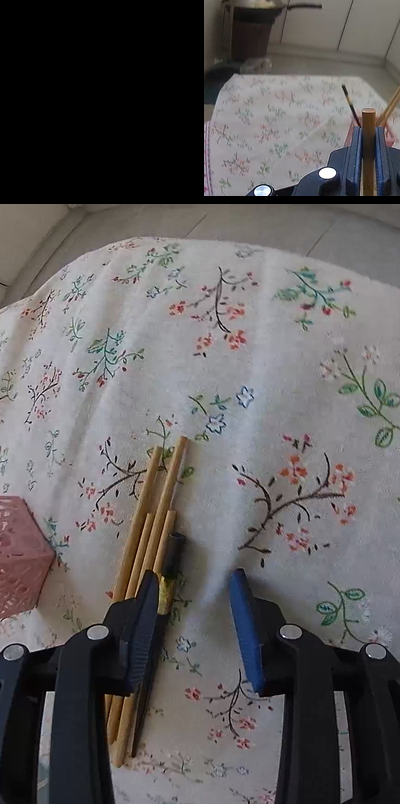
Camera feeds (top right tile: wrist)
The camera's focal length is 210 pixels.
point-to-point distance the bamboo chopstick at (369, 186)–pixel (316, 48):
136.0 centimetres
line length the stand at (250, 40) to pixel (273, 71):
26.4 centimetres
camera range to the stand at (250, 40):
102.3 centimetres
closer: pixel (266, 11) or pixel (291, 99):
Pixel (291, 99)
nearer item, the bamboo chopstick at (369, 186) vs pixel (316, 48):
The bamboo chopstick at (369, 186)
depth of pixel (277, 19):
124.7 centimetres
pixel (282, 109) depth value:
53.8 centimetres
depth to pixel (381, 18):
130.9 centimetres
